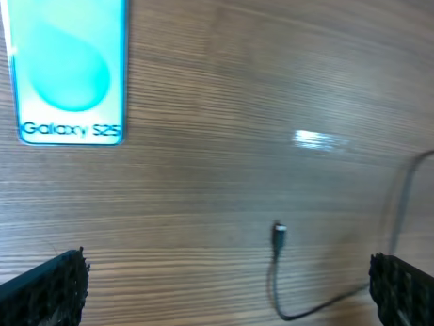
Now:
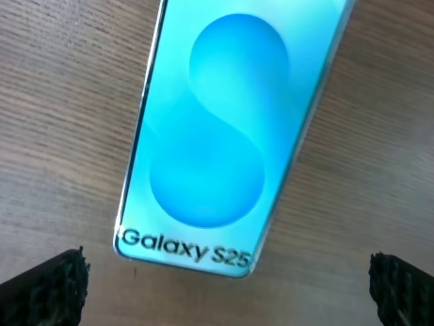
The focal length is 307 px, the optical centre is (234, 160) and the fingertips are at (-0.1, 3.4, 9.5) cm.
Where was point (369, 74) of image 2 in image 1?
out of view
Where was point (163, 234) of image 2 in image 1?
[52, 121]
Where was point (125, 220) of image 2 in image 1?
[22, 115]
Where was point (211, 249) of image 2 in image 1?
[90, 126]
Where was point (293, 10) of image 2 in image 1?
out of view
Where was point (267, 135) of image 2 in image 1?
[101, 40]
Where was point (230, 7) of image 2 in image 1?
out of view
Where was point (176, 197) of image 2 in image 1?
[54, 94]
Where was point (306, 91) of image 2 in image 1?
[117, 6]
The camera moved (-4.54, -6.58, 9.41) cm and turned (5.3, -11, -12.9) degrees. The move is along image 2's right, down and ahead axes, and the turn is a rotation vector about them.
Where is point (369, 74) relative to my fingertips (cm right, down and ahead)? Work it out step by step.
Match in image 1: out of view, so can't triangulate
Estimated depth ≈ 13.9 cm
Right of the camera = (x - centre x) · depth / focal length = (369 - 234) · 13.9 / 307 = 6.1 cm
Down from the camera = (y - centre y) · depth / focal length = (74 - 160) · 13.9 / 307 = -3.9 cm
Offset = (right, down, depth) - fingertips = (6.1, -3.9, 13.9) - (-0.1, 3.4, 9.5) = (6.2, -7.3, 4.4) cm
Between the fingers? no
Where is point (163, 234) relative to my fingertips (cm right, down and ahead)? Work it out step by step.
Match in image 1: (52, 121)
Lens distortion: small
With the camera's turn undone = (52, 121) rotated by (-5.3, 11, 12.9) degrees = (134, 122)
Disparity in y = 122 - 234 = -112 px
Pixels from centre = 122 - 160 = -38 px
Depth = (focal length · move down - pixels from centre · move ahead) / disparity = (307 · (-6.58) - (-38) · 9.41) / (-112) = (-2020.06 - (-357.58)) / (-112) = -1662.48 / (-112) = 14.8 cm
Right of the camera = (x - centre x) · depth / focal length = (163 - 234) · 14.8 / 307 = -3.4 cm
Down from the camera = (y - centre y) · depth / focal length = (234 - 160) · 14.8 / 307 = 3.6 cm
Offset = (right, down, depth) - fingertips = (-3.4, 3.6, 14.8) - (-0.1, 3.4, 9.5) = (-3.3, 0.2, 5.3) cm
Between the fingers? no
